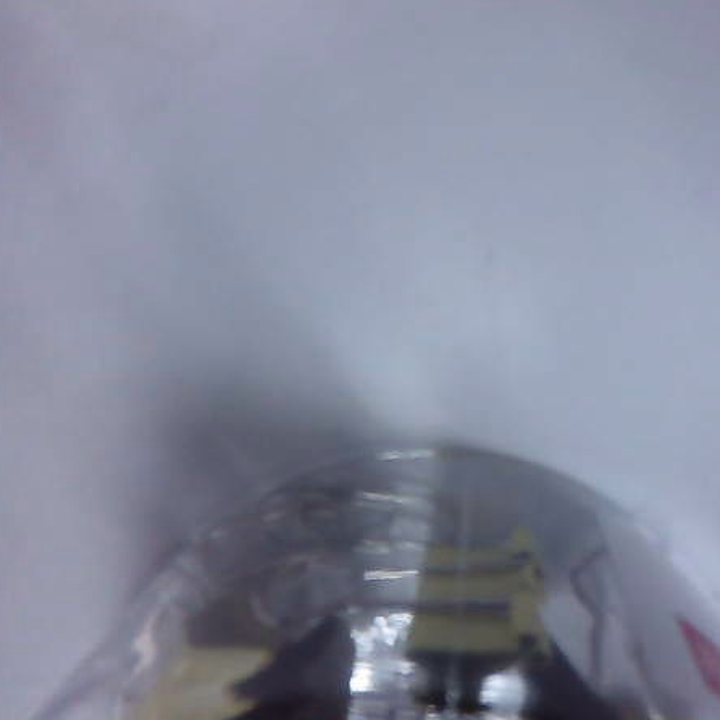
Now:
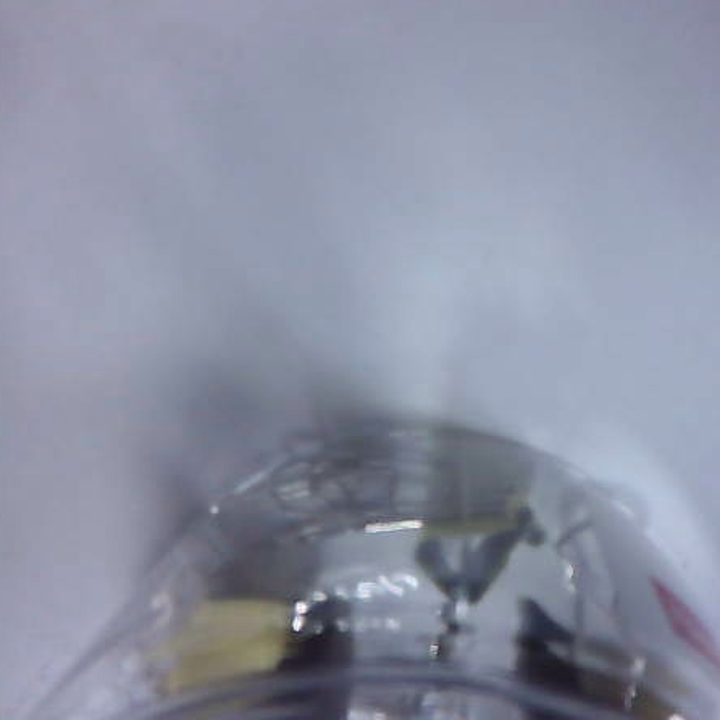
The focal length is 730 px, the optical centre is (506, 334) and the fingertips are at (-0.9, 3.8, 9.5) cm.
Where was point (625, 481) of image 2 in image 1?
[646, 504]
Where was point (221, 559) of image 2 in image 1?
[205, 598]
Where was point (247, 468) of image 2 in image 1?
[234, 499]
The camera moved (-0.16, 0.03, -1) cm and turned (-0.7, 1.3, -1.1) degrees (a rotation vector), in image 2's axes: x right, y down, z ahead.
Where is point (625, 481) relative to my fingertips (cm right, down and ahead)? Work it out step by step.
Match in image 1: (646, 504)
Lens distortion: small
Without the rotation = (646, 504) rotated by (0.7, -1.3, 1.1) degrees = (625, 496)
Disparity in y = 496 − 481 = 15 px
Pixels from centre = 496 − 334 = 162 px
Depth = (focal length × move down − pixels from centre × move ahead) ÷ disparity = (730 × 0.03 − 162 × (-1)) ÷ 15 = (21.9 − (-162)) ÷ 15 = 183.9 ÷ 15 = 12.3 cm
Right of the camera = (x − centre x) × depth ÷ focal length = (625 − 506) × 12.3 ÷ 730 = 2.0 cm
Down from the camera = (y − centre y) × depth ÷ focal length = (481 − 334) × 12.3 ÷ 730 = 2.5 cm
Offset = (right, down, depth) − fingertips = (2.0, 2.5, 12.3) − (-0.9, 3.8, 9.5) = (2.9, -1.3, 2.8) cm
Between the fingers? no
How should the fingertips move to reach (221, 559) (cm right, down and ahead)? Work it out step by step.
Match in image 1: (205, 598)
Lens distortion: small
Without the rotation = (205, 598) rotated by (0.7, -1.3, 1.1) degrees = (182, 584)
Disparity in x = 182 − 221 = -39 px
Pixels from centre = 182 − 506 = -324 px
Depth = (focal length × move right − pixels from centre × move ahead) ÷ disparity = (730 × (-0.16) − (-324) × (-1)) ÷ (-39) = (-116.8 − 324) ÷ (-39) = -440.8 ÷ (-39) = 11.3 cm
Right of the camera = (x − centre x) × depth ÷ focal length = (221 − 506) × 11.3 ÷ 730 = -4.4 cm
Down from the camera = (y − centre y) × depth ÷ focal length = (559 − 334) × 11.3 ÷ 730 = 3.5 cm
Offset = (right, down, depth) − fingertips = (-4.4, 3.5, 11.3) − (-0.9, 3.8, 9.5) = (-3.5, -0.3, 1.8) cm
Between the fingers? no
